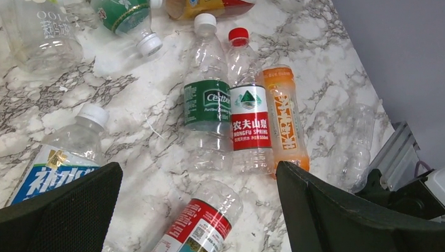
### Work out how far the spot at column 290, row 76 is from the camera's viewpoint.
Looks like 0.436 m.

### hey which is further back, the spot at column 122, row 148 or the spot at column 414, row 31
That would be the spot at column 414, row 31.

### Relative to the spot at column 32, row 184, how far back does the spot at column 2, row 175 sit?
The spot at column 2, row 175 is 0.038 m farther back.

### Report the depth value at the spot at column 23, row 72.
Maybe 0.293 m.

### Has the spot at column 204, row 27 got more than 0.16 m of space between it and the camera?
yes

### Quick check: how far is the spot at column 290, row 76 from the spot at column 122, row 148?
~0.274 m

